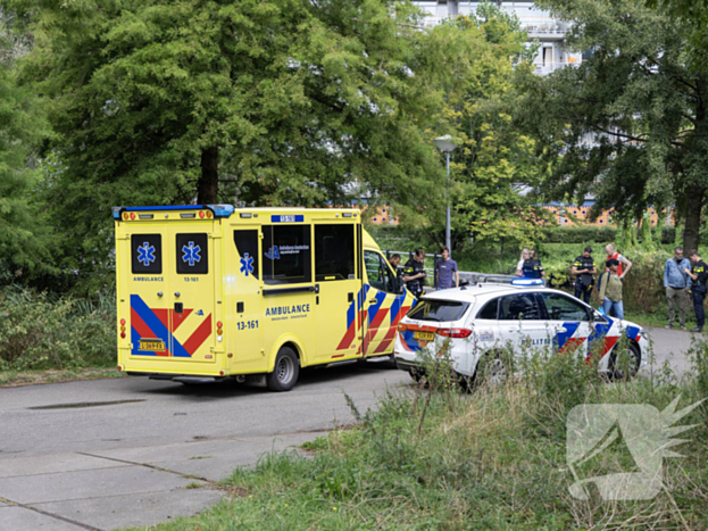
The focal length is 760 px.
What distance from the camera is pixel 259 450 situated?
762 centimetres

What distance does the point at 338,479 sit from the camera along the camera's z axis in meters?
5.67

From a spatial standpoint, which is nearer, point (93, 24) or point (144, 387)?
point (144, 387)

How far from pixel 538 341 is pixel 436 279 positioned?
7.64m

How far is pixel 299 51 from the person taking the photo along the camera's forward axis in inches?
609

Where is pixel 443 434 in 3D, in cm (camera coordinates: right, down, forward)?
(74, 140, 631)

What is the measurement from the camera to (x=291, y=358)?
37.9ft

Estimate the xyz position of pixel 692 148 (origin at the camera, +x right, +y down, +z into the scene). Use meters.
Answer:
(9.42, -3.25, 21.26)

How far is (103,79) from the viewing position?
14719 mm

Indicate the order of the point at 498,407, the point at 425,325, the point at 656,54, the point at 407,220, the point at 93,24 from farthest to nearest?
the point at 656,54 → the point at 407,220 → the point at 93,24 → the point at 425,325 → the point at 498,407

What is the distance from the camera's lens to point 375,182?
17.1 metres

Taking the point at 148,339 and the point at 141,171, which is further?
the point at 141,171

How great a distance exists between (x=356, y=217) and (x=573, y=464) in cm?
723

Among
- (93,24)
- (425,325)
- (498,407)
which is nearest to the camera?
(498,407)

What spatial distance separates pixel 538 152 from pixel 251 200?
1107 centimetres

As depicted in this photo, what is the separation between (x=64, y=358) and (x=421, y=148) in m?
9.51

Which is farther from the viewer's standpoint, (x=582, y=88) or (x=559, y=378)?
(x=582, y=88)

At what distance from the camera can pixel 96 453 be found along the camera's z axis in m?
7.66

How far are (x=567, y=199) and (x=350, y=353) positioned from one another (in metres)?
15.5

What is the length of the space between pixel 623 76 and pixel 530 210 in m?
12.4

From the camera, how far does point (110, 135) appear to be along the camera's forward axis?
16309 millimetres

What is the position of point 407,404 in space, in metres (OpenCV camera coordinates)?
(0.52, 1.35, 7.42)

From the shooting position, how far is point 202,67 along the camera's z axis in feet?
50.0
